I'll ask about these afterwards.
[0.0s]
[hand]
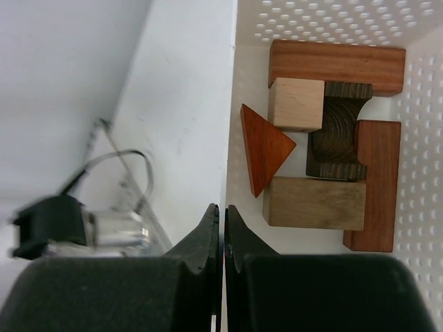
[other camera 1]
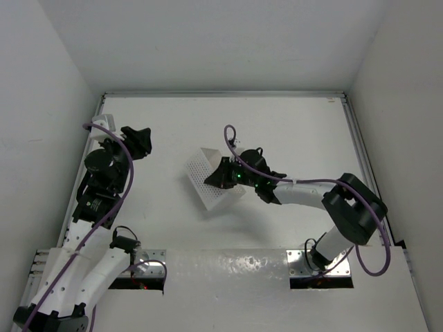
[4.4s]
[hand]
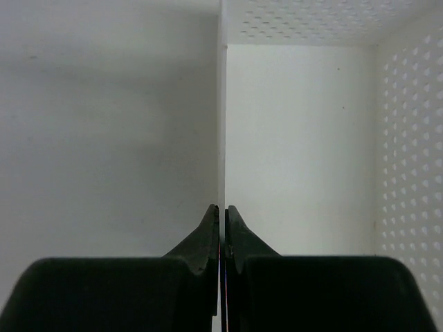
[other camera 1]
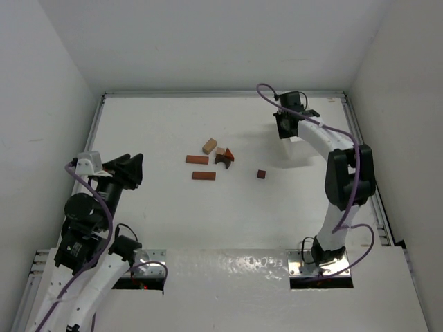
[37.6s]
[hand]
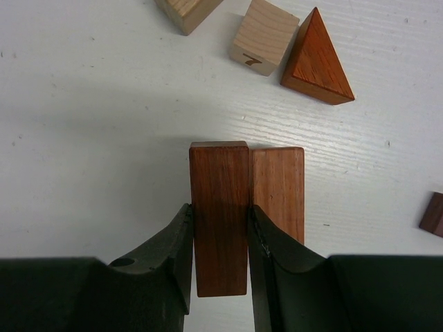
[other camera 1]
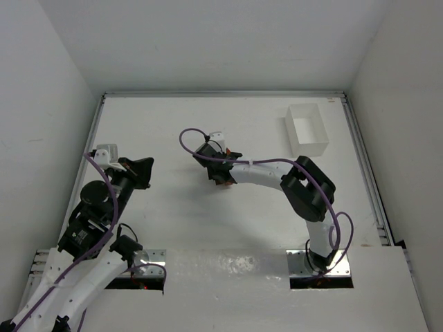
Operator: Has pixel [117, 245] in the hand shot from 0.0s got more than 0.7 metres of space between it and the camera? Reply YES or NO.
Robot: NO
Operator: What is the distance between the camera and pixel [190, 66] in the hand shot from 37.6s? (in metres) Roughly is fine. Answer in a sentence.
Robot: It's about 0.18 metres away.
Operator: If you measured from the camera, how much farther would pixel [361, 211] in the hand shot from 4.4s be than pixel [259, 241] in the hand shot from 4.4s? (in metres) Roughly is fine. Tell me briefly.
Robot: Estimated 0.15 metres.
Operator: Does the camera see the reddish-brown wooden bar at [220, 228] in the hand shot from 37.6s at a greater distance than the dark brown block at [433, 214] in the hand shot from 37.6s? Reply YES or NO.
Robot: NO
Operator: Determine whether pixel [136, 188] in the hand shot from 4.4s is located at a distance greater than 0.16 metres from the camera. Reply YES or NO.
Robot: YES
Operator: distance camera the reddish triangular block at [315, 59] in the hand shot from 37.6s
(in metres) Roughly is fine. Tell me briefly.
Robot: Roughly 0.16 metres.
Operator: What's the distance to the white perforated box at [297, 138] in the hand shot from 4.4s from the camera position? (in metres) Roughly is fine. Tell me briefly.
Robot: 0.23 metres, roughly.
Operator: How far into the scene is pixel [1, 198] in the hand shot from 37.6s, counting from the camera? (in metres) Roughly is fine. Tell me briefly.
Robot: Looks like 0.19 metres.
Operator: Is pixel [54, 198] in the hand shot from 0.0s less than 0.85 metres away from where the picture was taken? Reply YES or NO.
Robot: YES
